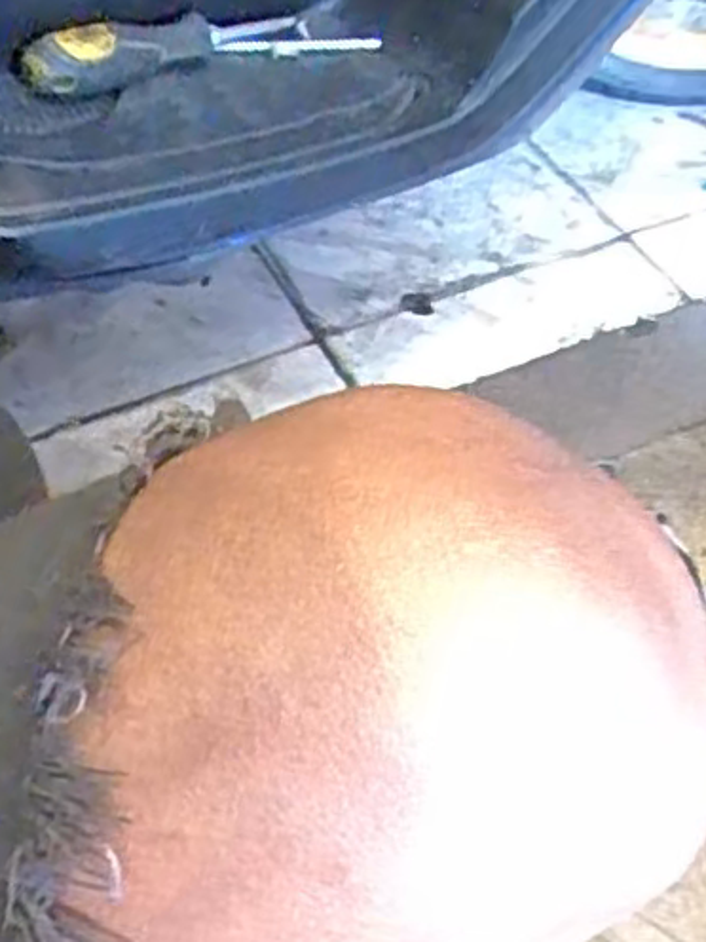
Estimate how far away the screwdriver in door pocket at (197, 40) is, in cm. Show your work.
Endpoints: (35, 91), (376, 37)
Physical span ≈ 17.8 cm
Span in pixels = √((376 - 35)² + (91 - 37)²) = 345 px
Focal length ≈ 1110 px
Distance from the camera = focal length × physical span / span in pixels = 1110 × 17.8 / 345 = 57.3 cm
